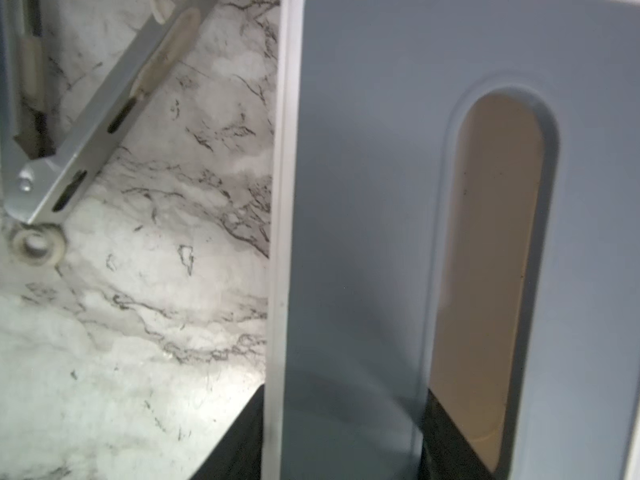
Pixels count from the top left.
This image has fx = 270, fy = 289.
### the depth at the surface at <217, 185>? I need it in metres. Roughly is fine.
around 0.15 m

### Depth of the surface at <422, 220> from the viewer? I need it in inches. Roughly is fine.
around 3 in

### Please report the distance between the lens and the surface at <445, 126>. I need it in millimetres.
around 69 mm

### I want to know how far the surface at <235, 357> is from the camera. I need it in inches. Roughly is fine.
around 6 in

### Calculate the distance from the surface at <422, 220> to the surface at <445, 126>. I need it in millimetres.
around 24 mm

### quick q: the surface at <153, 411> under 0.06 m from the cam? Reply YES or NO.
NO

